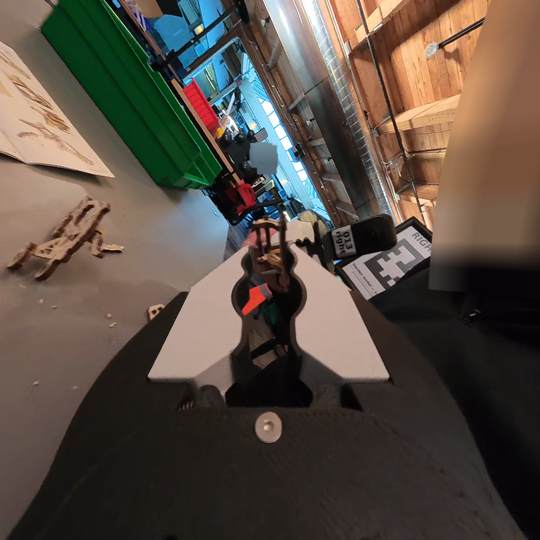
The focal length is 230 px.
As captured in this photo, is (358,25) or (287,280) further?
(358,25)

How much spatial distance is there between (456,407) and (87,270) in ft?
0.750

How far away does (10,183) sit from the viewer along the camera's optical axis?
6.39 inches

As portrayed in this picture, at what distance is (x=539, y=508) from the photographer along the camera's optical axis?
0.455 ft

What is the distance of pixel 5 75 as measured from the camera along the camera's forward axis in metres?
0.211

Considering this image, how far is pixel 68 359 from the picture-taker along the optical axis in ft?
0.435

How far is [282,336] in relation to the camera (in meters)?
0.449

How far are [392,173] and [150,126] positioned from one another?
195.20 inches

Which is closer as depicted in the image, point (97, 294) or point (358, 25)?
point (97, 294)

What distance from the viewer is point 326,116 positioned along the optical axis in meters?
3.944

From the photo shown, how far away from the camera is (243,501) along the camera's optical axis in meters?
0.040

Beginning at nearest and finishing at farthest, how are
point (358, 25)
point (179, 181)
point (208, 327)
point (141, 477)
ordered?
point (141, 477) < point (208, 327) < point (179, 181) < point (358, 25)

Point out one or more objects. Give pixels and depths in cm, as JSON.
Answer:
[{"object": "open instruction sheet", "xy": [38, 128], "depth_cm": 20.8}, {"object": "green bin", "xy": [131, 96], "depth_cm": 36.5}]

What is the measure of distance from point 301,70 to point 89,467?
4.873 meters

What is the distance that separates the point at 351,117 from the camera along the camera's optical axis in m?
3.490

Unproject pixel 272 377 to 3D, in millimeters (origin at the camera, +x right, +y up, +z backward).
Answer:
(4, -143, -302)

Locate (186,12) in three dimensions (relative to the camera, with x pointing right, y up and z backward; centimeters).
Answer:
(-178.1, 549.9, -483.8)

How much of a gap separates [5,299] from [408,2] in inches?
170.12
